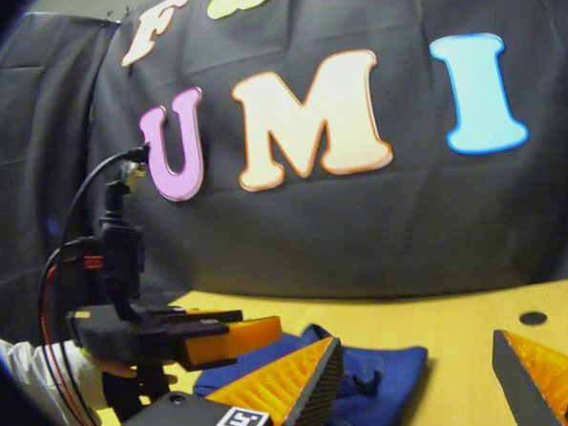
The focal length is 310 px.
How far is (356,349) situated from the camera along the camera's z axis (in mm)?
481

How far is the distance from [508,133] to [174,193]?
88.1cm

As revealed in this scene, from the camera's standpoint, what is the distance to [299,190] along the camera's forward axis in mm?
703

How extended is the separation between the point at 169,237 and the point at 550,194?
106.0 centimetres

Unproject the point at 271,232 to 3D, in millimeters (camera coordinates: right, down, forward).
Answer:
(-32, 54, 762)

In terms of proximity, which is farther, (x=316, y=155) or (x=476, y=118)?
(x=316, y=155)

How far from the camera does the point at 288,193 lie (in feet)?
2.350

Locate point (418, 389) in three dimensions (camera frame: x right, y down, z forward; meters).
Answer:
(0.169, 0.307, 0.357)

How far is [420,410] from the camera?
31.2 centimetres

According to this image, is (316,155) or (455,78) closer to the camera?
(455,78)

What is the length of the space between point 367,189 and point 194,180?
0.479 metres

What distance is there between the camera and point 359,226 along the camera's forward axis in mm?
658

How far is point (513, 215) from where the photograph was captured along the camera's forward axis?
0.495 metres

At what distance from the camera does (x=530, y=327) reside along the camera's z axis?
0.375 metres

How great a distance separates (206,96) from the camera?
31.48 inches

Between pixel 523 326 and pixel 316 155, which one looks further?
pixel 316 155

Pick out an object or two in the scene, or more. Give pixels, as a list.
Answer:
- white sleeve [31, 364]

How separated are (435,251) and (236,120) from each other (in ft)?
1.992
